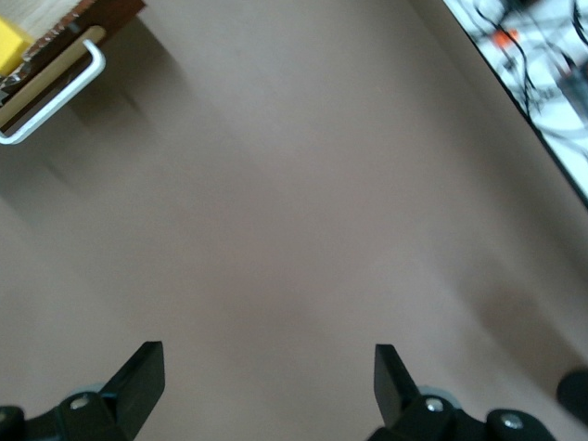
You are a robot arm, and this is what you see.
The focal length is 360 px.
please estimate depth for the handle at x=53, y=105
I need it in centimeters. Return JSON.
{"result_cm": 42.5}

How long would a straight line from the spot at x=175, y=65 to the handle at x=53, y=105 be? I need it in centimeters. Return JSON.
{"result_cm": 20.4}

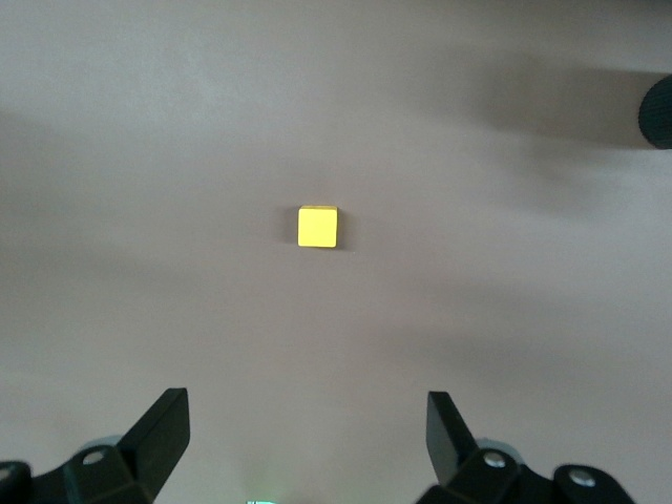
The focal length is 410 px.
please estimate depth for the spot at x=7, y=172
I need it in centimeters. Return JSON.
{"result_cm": 57.8}

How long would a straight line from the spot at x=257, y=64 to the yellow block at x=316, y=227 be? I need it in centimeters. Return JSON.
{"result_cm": 23.2}

